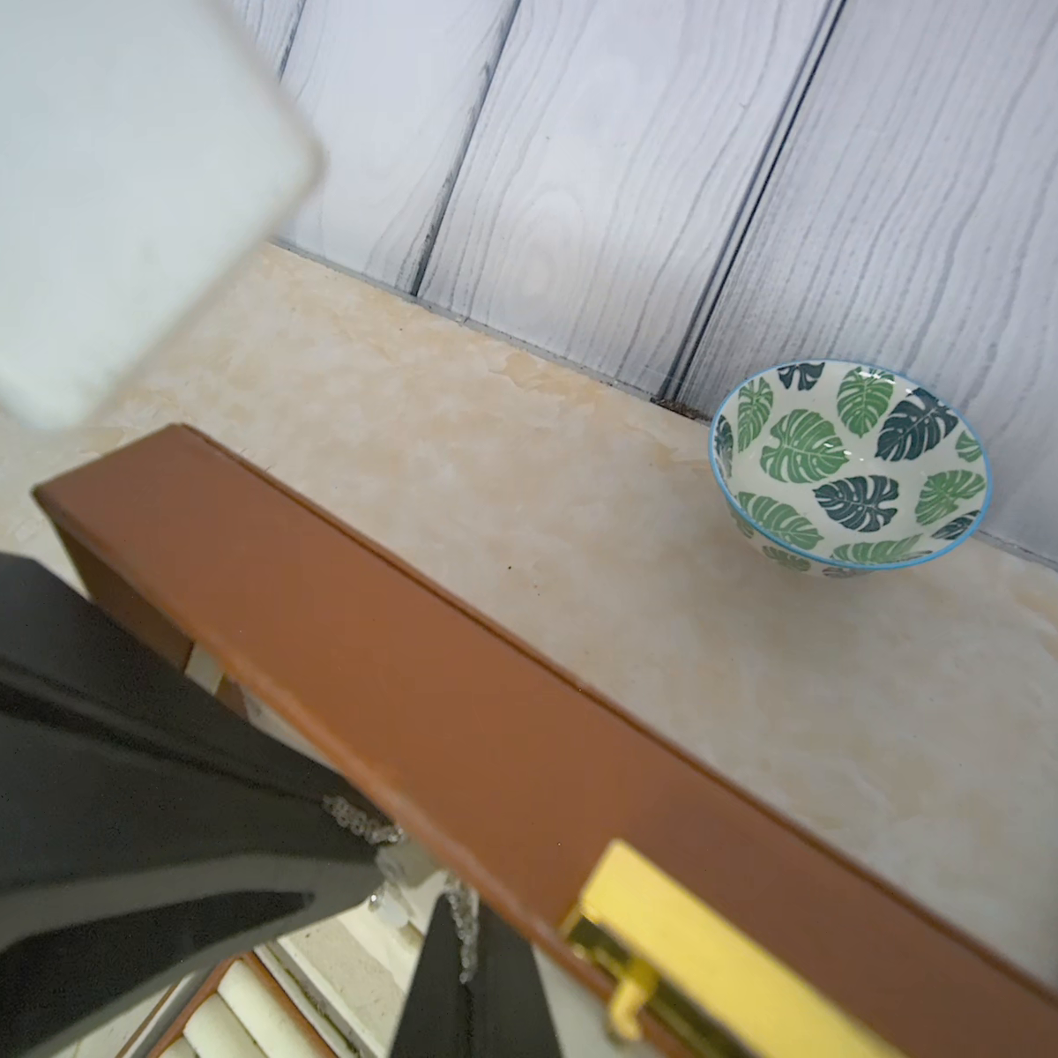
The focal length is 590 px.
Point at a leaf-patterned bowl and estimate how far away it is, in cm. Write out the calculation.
Position in the image: (851, 468)
Opposite edges: (831, 360), (870, 570)
Apparent size = √((870 - 831)² + (570 - 360)²) = 214 px
Actual size ≈ 10.3 cm
Depth = focal length × actual size / apparent size = 590 × 10.3 / 214 = 28.4 cm
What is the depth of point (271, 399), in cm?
42.2
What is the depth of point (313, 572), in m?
0.089
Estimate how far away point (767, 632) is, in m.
0.294
